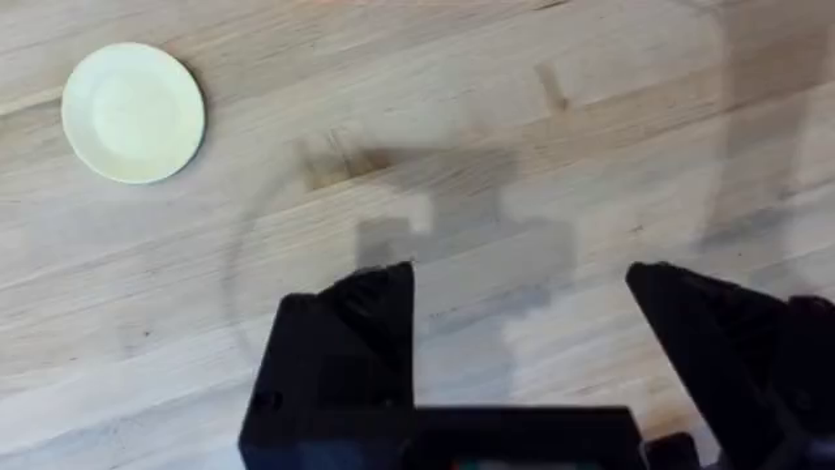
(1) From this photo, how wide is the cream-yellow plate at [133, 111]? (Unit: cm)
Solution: about 12.0 cm
